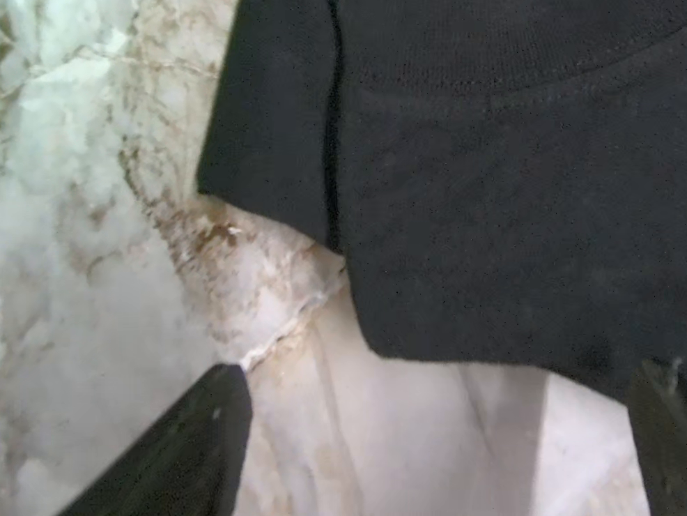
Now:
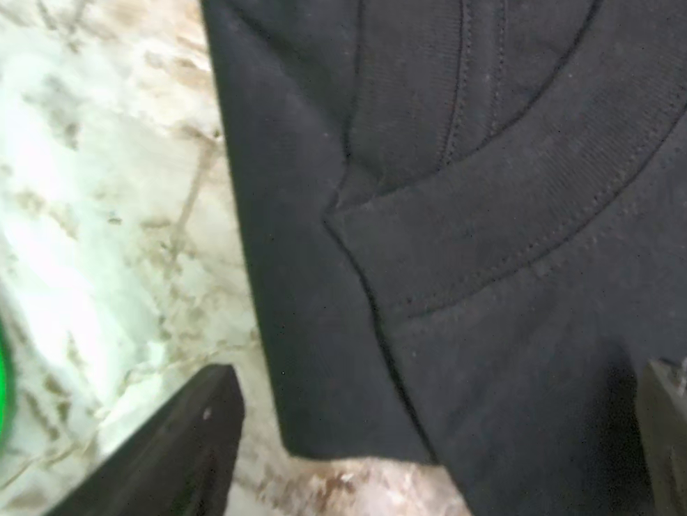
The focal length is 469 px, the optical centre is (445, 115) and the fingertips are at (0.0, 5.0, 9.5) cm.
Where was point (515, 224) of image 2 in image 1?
[491, 57]
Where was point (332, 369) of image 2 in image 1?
[271, 121]
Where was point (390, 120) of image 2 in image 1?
out of view
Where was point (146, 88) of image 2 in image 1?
out of view
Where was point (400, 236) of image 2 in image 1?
[391, 22]
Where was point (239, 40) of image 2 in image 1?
out of view
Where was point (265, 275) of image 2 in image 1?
[250, 18]
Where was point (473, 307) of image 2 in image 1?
[426, 107]
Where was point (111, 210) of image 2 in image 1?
out of view
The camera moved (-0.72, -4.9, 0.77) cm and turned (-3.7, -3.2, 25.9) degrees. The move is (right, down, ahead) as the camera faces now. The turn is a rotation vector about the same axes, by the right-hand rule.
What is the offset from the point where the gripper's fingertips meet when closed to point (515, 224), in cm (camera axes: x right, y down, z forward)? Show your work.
Same point in image 1: (491, 57)
Lens distortion: small
Corrected for the turn = (491, 57) rotated by (3.7, 3.2, -25.9) degrees = (480, 6)
Parallax in y = 6 − 224 = -218 px
Pixels from centre = 6 − 115 = -109 px
Depth = (focal length × move down − pixels from centre × move ahead) / parallax = (469 × (-4.9) − (-109) × 0.77) / (-218) = (-2298.1 − (-83.93)) / (-218) = -2214.17 / (-218) = 10.2 cm
Right of the camera ≈ 1.5 cm
Down from the camera ≈ 2.2 cm
Offset = (right, down, depth) − fingertips = (1.5, 2.2, 10.2) − (0.0, 5.0, 9.5) = (1.5, -2.8, 0.7) cm
Would closing now pinch that exact spot? no
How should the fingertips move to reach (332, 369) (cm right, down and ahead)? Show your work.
Same point in image 1: (271, 121)
Lens distortion: small
Corrected for the turn = (271, 121) rotated by (3.7, 3.2, -25.9) degrees = (313, 160)
Parallax in y = 160 − 369 = -209 px
Pixels from centre = 160 − 115 = 45 px
Depth = (focal length × move down − pixels from centre × move ahead) / parallax = (469 × (-4.9) − 45 × 0.77) / (-209) = (-2298.1 − 34.65) / (-209) = -2332.75 / (-209) = 11.2 cm
Right of the camera ≈ -2.7 cm
Down from the camera ≈ 5.7 cm
Offset = (right, down, depth) − fingertips = (-2.7, 5.7, 11.2) − (0.0, 5.0, 9.5) = (-2.7, 0.7, 1.7) cm
Would closing now pinch that exact spot? maybe
